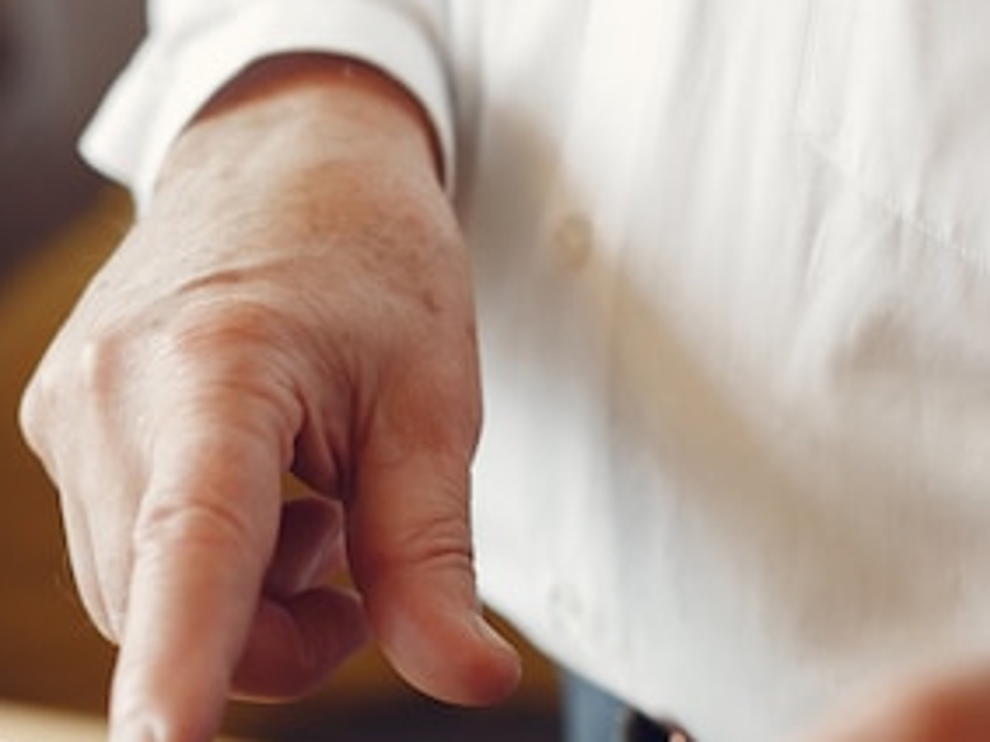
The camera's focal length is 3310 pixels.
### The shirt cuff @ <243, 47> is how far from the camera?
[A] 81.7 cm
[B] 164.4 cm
A

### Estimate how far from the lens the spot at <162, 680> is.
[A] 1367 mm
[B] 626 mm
B

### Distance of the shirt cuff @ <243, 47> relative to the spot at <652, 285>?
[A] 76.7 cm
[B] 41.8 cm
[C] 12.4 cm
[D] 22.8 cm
C

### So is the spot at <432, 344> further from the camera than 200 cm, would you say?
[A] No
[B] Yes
A

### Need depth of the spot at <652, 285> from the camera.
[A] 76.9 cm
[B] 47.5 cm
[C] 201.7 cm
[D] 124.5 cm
A

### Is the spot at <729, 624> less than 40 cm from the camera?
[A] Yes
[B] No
B

